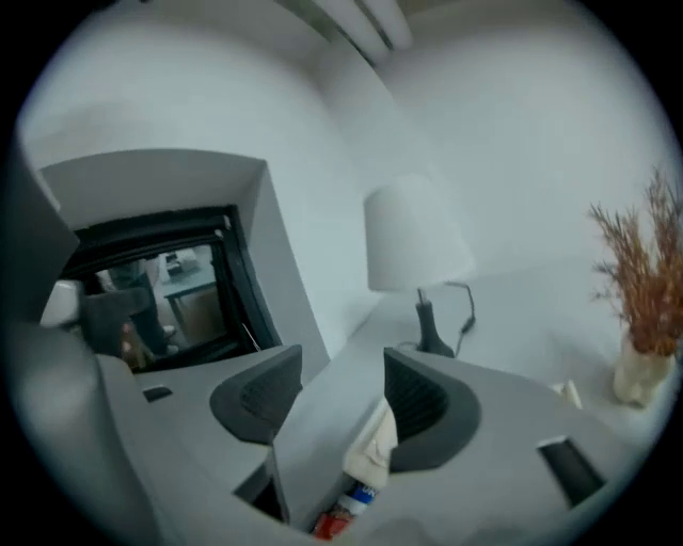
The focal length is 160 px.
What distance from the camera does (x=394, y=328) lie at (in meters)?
0.493

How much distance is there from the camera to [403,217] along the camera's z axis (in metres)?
0.226

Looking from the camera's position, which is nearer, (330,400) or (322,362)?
(330,400)

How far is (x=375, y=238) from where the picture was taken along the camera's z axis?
26.5 cm

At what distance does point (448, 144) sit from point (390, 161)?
0.992 feet

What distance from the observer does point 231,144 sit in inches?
11.85

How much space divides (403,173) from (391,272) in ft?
2.347

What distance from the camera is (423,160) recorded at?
0.639 m

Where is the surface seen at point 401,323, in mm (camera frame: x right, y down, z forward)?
(195, 176, 508)

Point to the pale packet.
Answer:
(375, 443)

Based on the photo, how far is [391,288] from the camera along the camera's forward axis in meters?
0.242

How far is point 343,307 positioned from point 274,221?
0.346 metres

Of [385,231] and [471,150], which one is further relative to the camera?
[471,150]

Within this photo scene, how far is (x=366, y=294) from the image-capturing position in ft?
2.200

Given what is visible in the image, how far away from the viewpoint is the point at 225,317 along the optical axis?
2.873ft

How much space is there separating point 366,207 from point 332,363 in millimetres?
406

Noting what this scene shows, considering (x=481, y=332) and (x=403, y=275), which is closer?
(x=403, y=275)

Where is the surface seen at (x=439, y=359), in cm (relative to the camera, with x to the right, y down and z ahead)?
(5.5, 5.2, 7.8)
